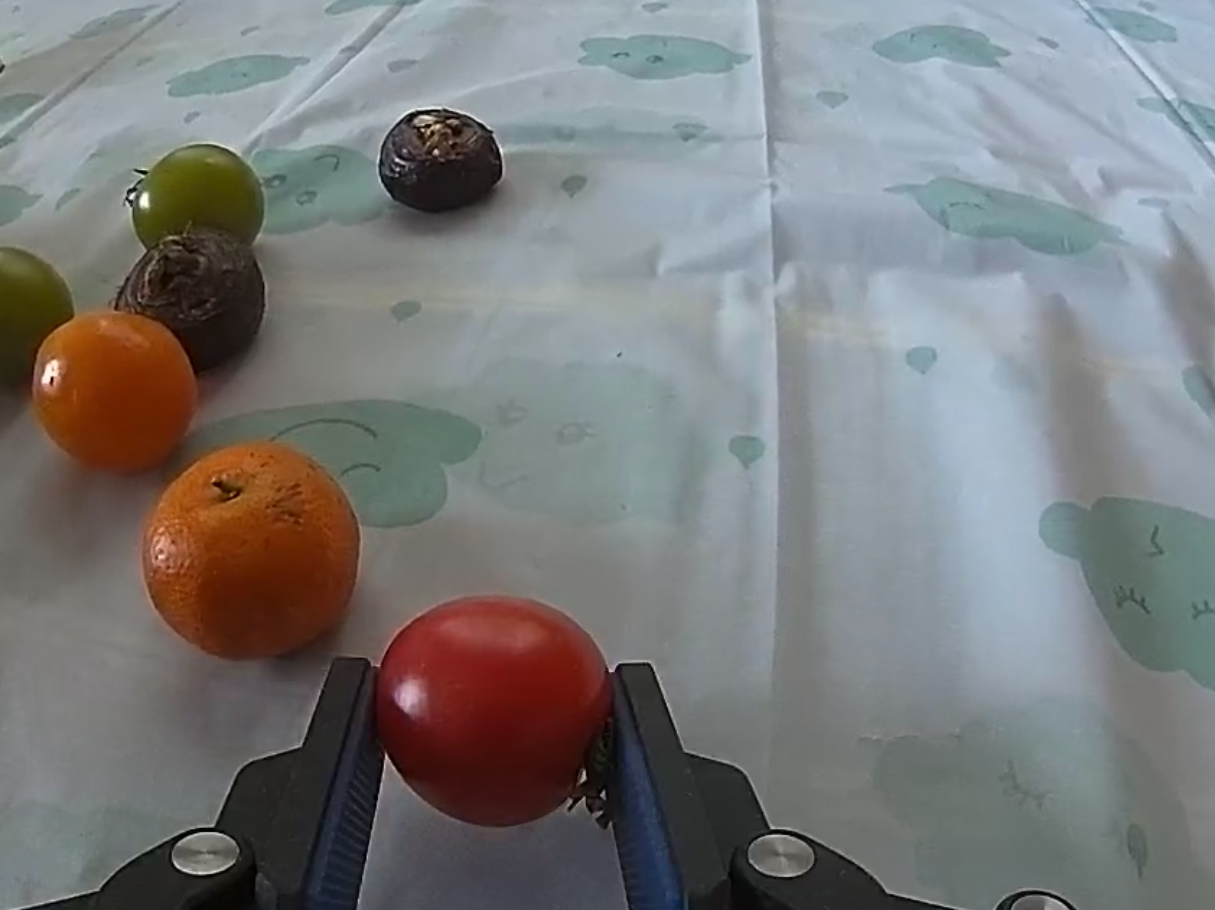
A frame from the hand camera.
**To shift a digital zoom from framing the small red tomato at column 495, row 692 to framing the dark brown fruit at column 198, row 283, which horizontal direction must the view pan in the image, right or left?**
Left.

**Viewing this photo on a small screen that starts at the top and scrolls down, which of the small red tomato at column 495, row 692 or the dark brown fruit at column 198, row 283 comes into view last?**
The small red tomato.

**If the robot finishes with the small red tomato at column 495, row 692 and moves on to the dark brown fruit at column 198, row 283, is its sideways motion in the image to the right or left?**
Left.

